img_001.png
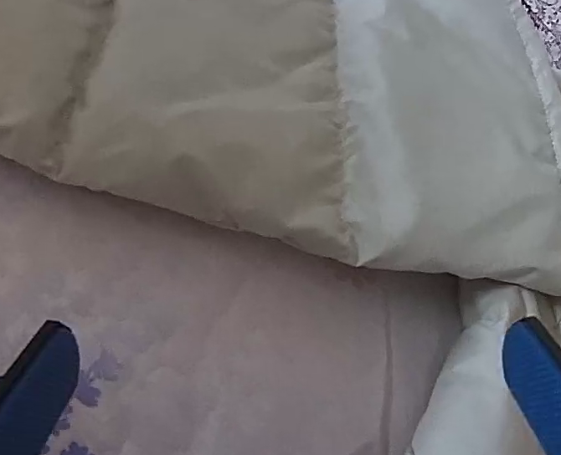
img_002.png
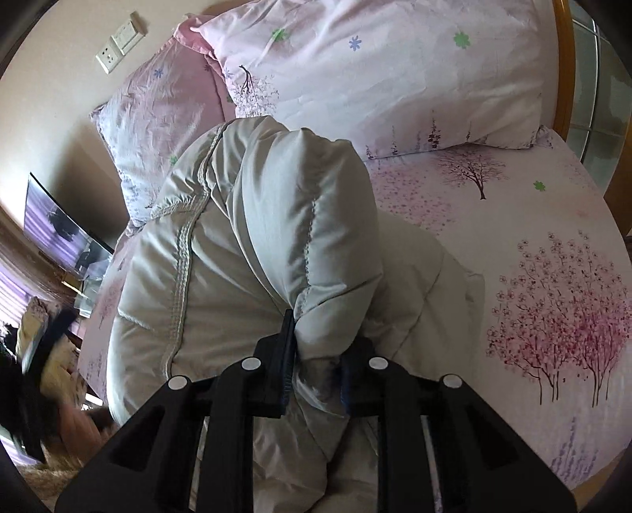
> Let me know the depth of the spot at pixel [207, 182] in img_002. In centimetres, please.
I'd say 15.5 cm.
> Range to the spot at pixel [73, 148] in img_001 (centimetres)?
Estimated at 13.8 cm.
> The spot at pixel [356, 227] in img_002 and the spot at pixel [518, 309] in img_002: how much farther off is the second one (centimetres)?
Approximately 9.3 cm.
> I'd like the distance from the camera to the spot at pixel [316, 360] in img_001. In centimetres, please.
That's 16.3 cm.
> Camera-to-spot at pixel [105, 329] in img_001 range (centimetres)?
I'd say 13.5 cm.
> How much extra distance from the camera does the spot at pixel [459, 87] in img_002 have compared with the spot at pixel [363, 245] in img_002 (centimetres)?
Around 11.7 cm, I think.
